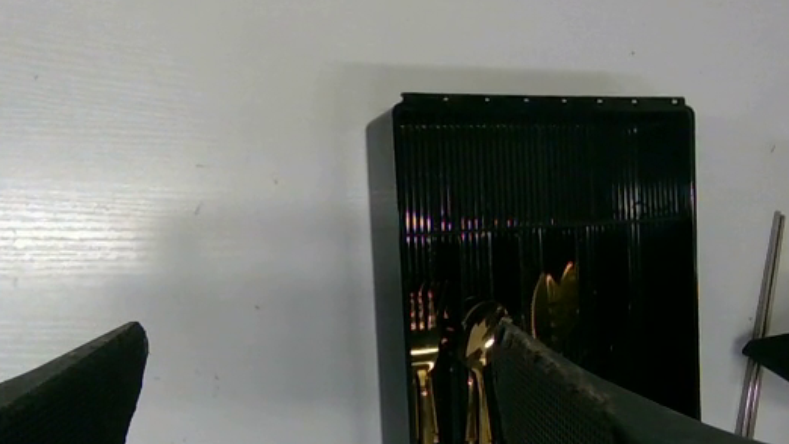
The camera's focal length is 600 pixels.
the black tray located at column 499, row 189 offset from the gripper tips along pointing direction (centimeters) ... 21.6
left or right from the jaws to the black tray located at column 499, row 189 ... right
